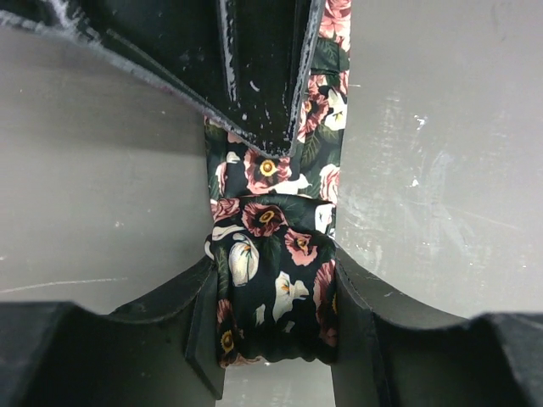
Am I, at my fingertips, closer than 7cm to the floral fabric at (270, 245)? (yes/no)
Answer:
Yes
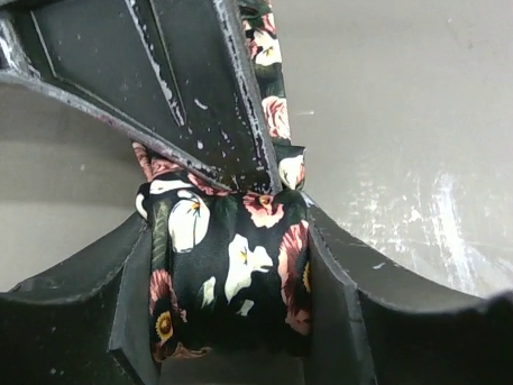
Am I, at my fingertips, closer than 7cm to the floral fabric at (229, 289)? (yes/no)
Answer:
Yes
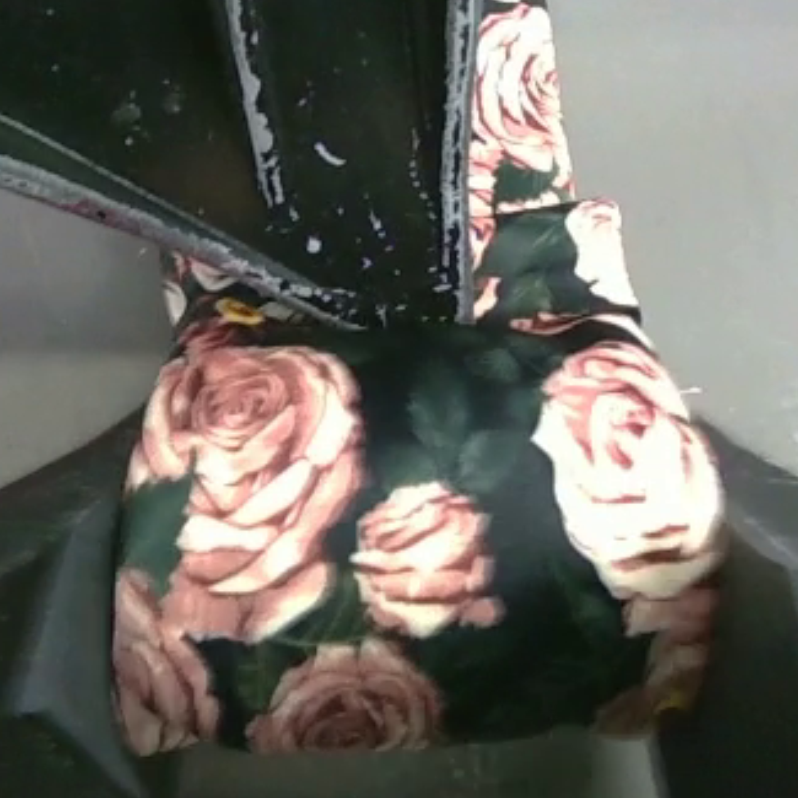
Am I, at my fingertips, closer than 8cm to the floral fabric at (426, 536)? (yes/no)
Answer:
Yes
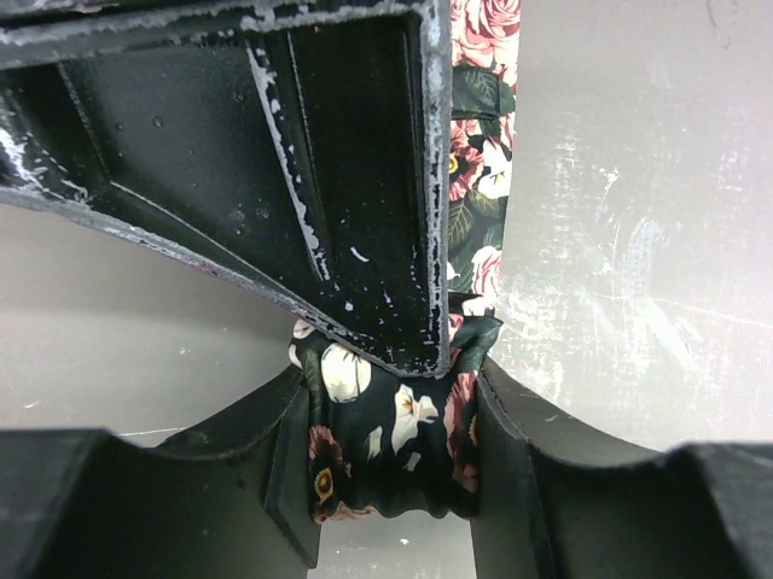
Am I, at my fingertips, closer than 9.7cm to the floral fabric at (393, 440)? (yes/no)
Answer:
Yes
